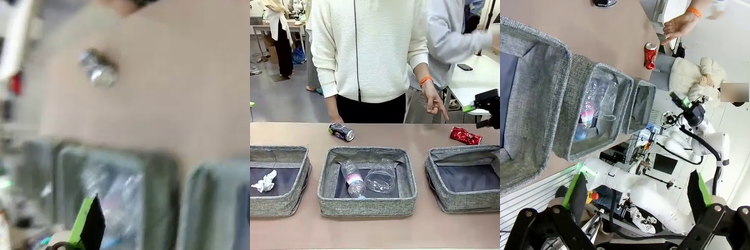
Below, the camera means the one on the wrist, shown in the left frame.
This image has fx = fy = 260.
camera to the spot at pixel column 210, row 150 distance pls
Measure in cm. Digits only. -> 37.0
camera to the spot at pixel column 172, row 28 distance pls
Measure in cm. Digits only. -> 44.5
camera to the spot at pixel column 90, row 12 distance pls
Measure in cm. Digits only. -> 280.4
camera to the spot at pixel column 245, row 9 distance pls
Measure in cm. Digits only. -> 32.5
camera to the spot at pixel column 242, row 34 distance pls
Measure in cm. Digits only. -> 33.0
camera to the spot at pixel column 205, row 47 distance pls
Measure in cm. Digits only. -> 38.4
